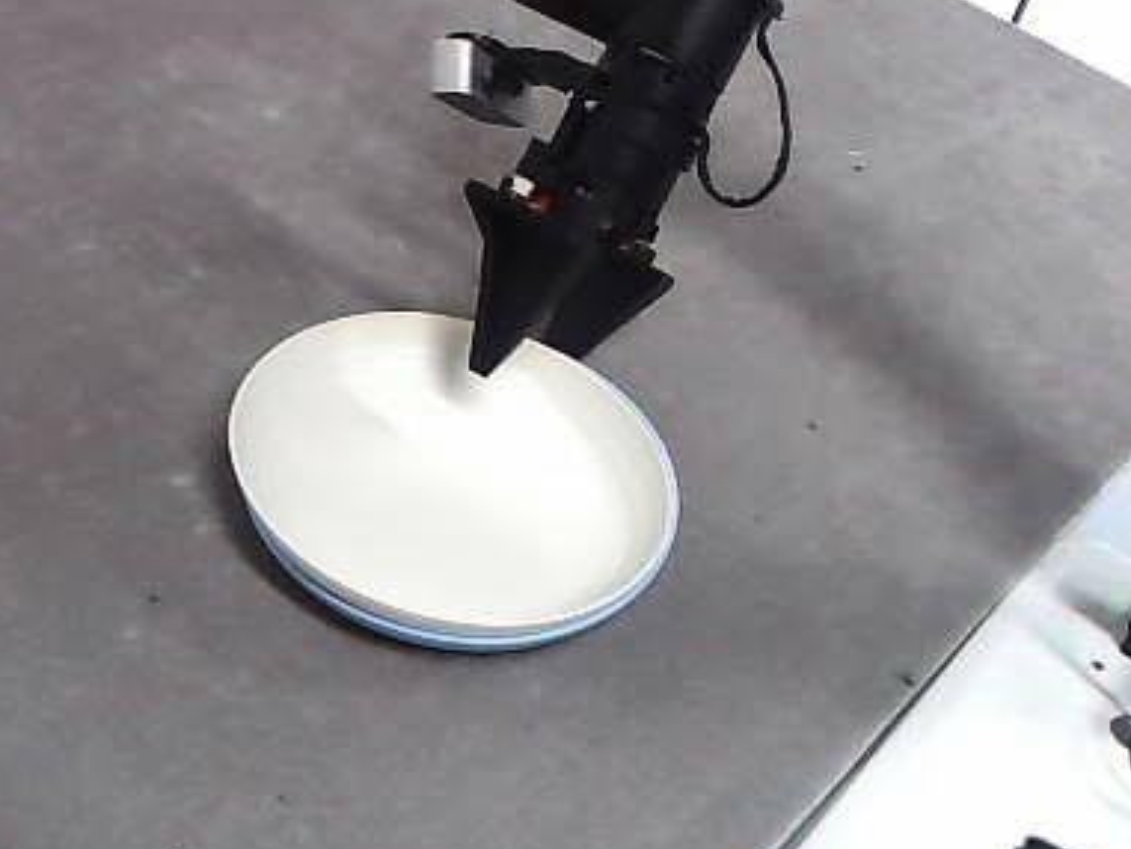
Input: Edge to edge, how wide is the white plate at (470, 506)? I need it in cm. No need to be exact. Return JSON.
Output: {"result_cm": 20}
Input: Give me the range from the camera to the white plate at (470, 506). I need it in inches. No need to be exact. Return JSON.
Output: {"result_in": 24}
